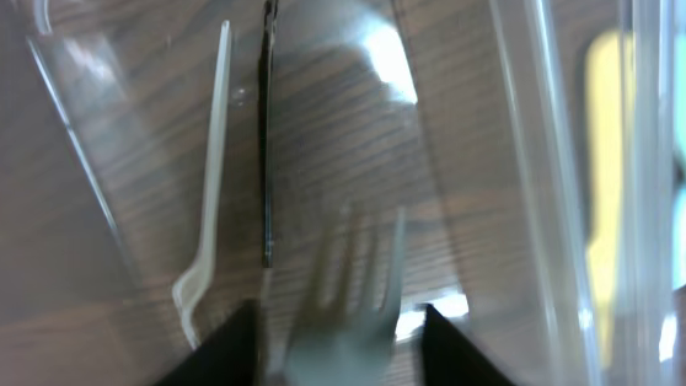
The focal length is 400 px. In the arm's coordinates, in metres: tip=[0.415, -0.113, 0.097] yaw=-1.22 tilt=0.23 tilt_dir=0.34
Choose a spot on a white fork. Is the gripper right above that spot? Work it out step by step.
White fork: pixel (341, 350)
Going straight down, the gripper lands at: (338, 196)
Offset right in the image ≈ 0.003 m
Offset up in the image ≈ -0.086 m
Image right, in the arm's axes = (cos(yaw), sin(yaw)) = (cos(-1.22), sin(-1.22)) = (0.344, -0.939)
Image up, in the arm's axes = (-sin(yaw), cos(yaw)) = (0.939, 0.344)
Move = offset right * image right + offset up * image up = 0.003 * (0.344, -0.939) + (-0.086) * (0.939, 0.344) = (-0.080, -0.032) m
Goal = tip + move = (0.415, -0.113) + (-0.080, -0.032) = (0.335, -0.145) m
Distance to move = sqrt((-0.080)^2 + (-0.032)^2) = 0.086 m
Lined up (within 0.02 m)? 0.086 >= 0.02, so no
